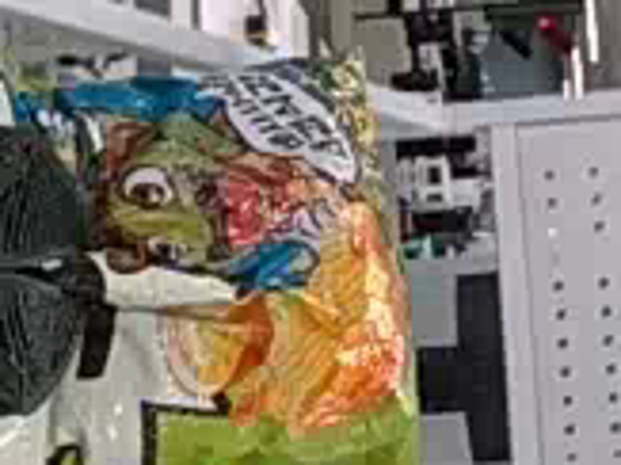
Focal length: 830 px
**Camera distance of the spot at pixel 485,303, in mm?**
The depth is 1441 mm.

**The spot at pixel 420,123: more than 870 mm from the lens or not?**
no

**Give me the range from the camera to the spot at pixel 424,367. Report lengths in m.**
Looks like 1.355 m.

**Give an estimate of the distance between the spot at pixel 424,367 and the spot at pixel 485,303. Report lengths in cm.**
Around 17.8 cm, point to point.

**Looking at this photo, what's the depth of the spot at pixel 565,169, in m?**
The depth is 0.477 m.

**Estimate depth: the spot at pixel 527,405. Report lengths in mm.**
Looks like 467 mm.

